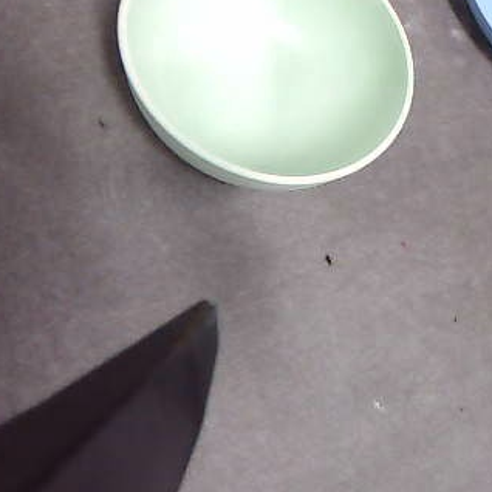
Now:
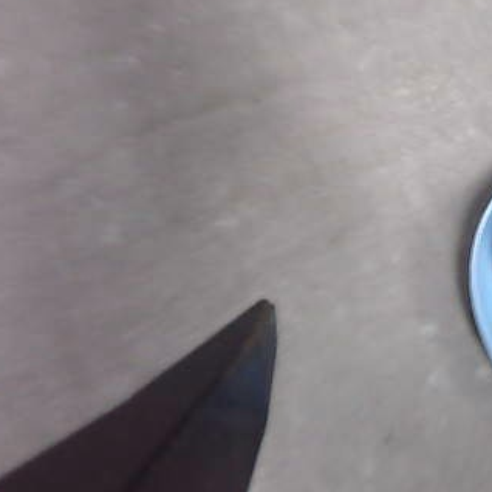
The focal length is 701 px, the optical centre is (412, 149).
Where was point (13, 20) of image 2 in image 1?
out of view
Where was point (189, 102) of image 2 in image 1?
out of view
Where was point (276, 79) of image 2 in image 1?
out of view
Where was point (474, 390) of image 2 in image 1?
[449, 46]
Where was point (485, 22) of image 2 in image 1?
out of view
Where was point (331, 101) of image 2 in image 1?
out of view
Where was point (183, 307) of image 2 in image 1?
out of view
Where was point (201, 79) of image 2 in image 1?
out of view
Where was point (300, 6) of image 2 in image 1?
out of view
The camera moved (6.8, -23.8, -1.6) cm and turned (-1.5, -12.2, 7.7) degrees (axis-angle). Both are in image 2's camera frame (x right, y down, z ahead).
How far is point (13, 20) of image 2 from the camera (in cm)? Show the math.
In image 1: out of view, so can't triangulate
Depth ≈ 48.7 cm
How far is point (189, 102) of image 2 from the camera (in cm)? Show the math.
In image 1: out of view, so can't triangulate
Depth ≈ 48.6 cm
